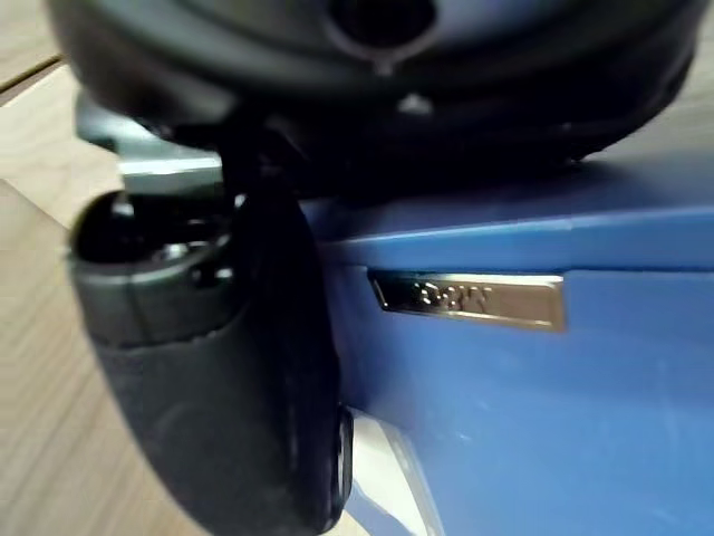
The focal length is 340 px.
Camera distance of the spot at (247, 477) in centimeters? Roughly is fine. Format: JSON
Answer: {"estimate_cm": 6}
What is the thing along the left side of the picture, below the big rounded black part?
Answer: It looks like a black gripper finger with a bit of metal at its top.
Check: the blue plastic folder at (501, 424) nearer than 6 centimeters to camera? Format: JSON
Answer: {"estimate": false}
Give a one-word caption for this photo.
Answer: Closeup
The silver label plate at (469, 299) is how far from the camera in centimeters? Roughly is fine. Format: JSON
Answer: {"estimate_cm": 7}
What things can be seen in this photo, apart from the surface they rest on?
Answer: Black gripper parts and a blue object with a shiny metallic plate on it are in view.
